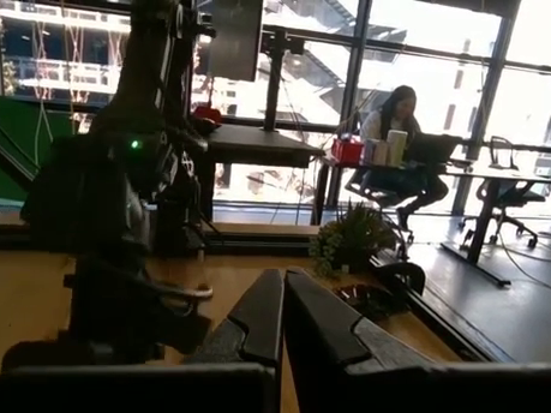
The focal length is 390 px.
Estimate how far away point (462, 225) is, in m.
3.757
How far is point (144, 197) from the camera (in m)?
0.312
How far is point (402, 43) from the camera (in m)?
3.489
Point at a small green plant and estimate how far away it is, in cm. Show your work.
Location: (352, 238)
Opposite edges: (315, 262), (382, 218)
Apparent size = √((382 - 315)² + (262 - 218)²) = 80 px
Actual size ≈ 14.2 cm
Distance from the camera = focal length × actual size / apparent size = 390 × 14.2 / 80 = 69.2 cm
